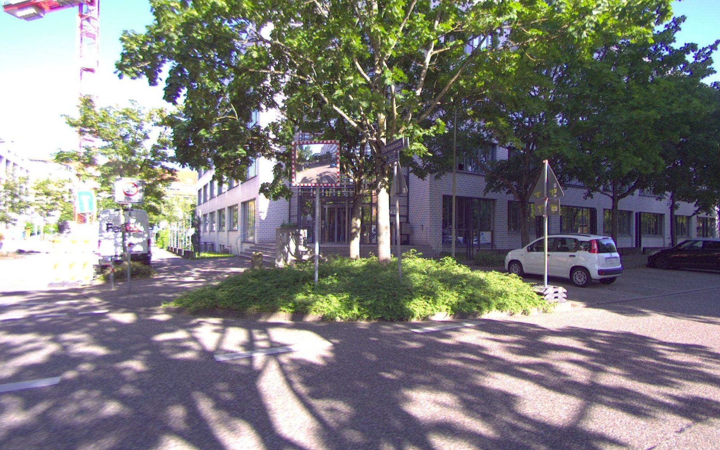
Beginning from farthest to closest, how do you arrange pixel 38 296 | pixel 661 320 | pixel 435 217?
1. pixel 435 217
2. pixel 38 296
3. pixel 661 320

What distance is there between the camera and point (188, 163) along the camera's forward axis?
11.7 meters

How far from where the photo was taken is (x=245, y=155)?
1653 centimetres

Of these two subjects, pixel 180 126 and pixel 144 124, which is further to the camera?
pixel 144 124

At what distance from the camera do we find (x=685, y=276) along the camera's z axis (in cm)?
1348

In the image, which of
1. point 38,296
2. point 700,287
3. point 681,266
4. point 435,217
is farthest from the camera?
point 435,217

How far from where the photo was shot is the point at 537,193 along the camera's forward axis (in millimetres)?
8456

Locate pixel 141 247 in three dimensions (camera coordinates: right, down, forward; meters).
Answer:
(-9.73, 0.98, 17.38)

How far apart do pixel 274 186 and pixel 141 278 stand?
19.5 feet

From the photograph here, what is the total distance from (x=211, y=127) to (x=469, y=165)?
53.3ft

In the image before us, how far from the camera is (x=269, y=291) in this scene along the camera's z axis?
25.2 feet

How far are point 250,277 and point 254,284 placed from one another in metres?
0.46

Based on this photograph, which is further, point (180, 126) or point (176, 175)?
point (176, 175)

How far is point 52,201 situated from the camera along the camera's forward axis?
139ft

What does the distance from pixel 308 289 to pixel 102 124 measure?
1079cm

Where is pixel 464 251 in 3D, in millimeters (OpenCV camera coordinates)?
(5490, 1337, 20262)

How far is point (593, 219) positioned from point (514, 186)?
1250 centimetres

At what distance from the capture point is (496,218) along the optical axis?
25.2 metres

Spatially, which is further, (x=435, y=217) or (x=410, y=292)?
(x=435, y=217)

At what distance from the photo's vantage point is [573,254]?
11648 millimetres

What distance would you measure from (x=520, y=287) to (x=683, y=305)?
11.7 ft

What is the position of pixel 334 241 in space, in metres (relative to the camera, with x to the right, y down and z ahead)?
(-1.34, 0.81, 20.21)

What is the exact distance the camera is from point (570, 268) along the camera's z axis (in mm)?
11708
